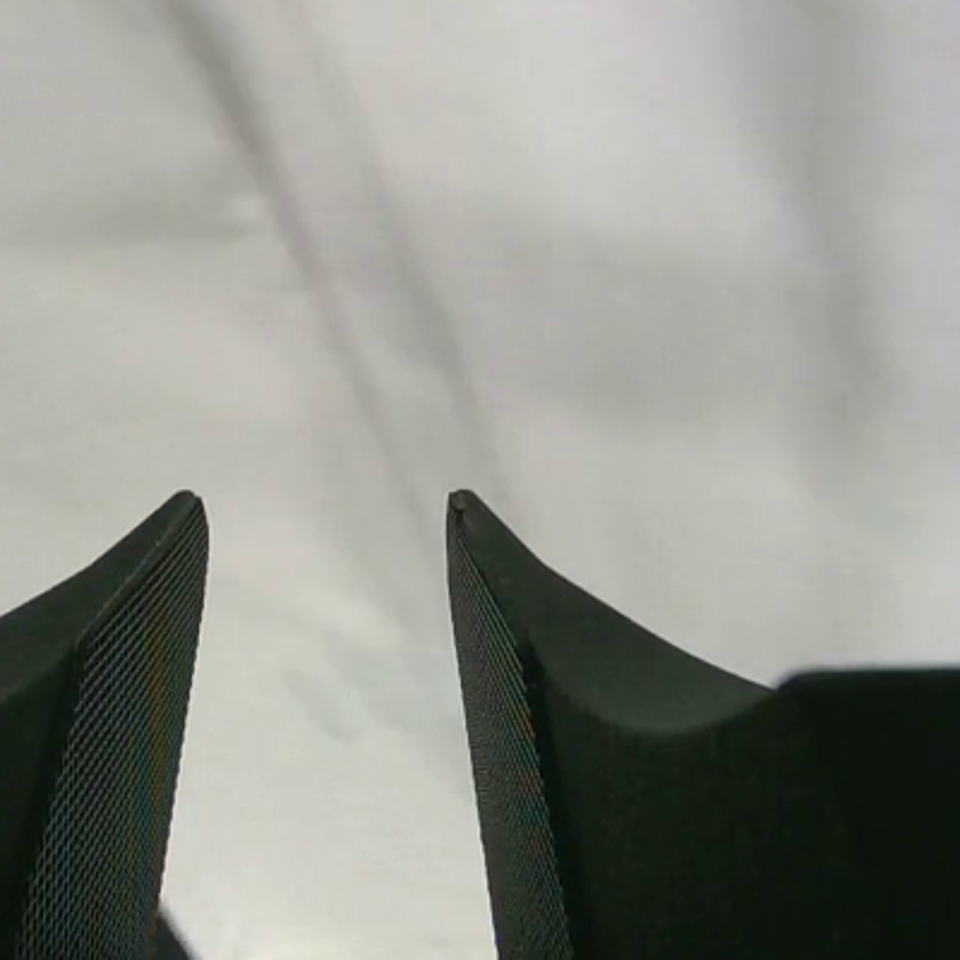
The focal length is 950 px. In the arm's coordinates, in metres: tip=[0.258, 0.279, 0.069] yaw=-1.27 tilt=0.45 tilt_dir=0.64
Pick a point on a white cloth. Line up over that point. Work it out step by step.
White cloth: pixel (313, 166)
Where the gripper would land: (371, 368)
Error right in the image ≈ -0.011 m
Error up in the image ≈ 0.043 m
Image right, in the arm's axes = (cos(yaw), sin(yaw)) = (cos(-1.27), sin(-1.27)) = (0.296, -0.955)
Image up, in the arm's axes = (-sin(yaw), cos(yaw)) = (0.955, 0.296)
Move = error right × image right + error up × image up = -0.011 × (0.296, -0.955) + 0.043 × (0.955, 0.296) = (0.038, 0.023) m
New position = tip + move = (0.258, 0.279) + (0.038, 0.023) = (0.296, 0.302) m
Length of the move = √(0.038² + 0.023²) = 0.044 m
Lined up to begin with (within 0.02 m)? 0.044 ≥ 0.02, so no
